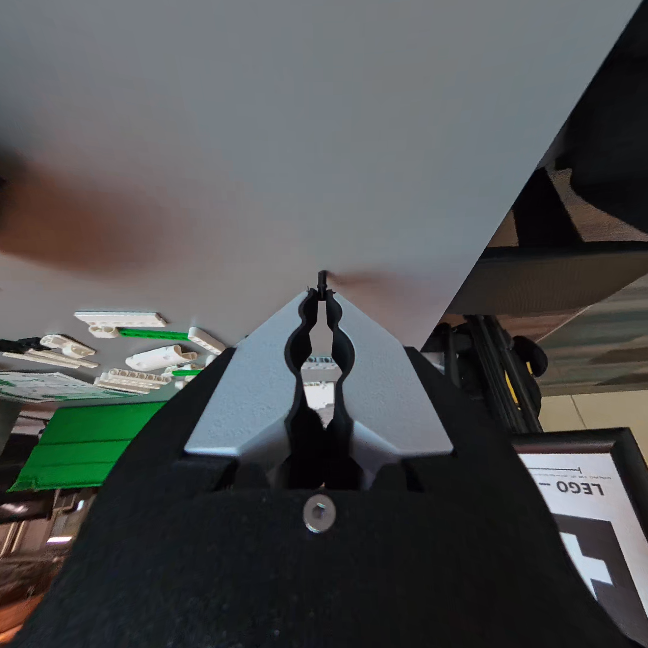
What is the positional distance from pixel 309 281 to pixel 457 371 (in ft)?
3.034

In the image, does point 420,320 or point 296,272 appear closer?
point 296,272

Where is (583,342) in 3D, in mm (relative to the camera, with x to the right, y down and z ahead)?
(2107, 147, 2213)

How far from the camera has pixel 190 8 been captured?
6.4 cm

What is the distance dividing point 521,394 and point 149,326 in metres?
0.725

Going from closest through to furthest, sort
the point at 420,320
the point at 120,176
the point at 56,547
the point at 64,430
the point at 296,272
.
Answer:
1. the point at 120,176
2. the point at 296,272
3. the point at 420,320
4. the point at 64,430
5. the point at 56,547

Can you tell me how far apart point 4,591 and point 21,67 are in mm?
7819

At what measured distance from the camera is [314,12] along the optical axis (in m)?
0.066

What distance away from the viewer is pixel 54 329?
7.65 inches

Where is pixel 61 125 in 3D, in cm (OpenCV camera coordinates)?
(-8.1, -6.1, 8.4)

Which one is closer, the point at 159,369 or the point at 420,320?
the point at 420,320

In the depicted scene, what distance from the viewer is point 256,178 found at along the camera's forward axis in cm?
10.3

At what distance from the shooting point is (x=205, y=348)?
0.239 m

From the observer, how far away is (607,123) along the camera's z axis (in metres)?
0.178

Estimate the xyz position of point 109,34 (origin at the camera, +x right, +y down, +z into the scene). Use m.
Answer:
(-0.053, -0.072, 0.067)

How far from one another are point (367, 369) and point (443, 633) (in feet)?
0.187

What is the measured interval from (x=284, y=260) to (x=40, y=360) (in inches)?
9.88

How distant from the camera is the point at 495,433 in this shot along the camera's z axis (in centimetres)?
6.8

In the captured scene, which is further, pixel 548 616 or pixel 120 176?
pixel 120 176

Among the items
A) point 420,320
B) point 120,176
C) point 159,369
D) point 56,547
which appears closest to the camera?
point 120,176

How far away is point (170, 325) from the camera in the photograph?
199 millimetres

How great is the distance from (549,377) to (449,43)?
372.2cm

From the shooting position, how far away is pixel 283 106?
83 mm
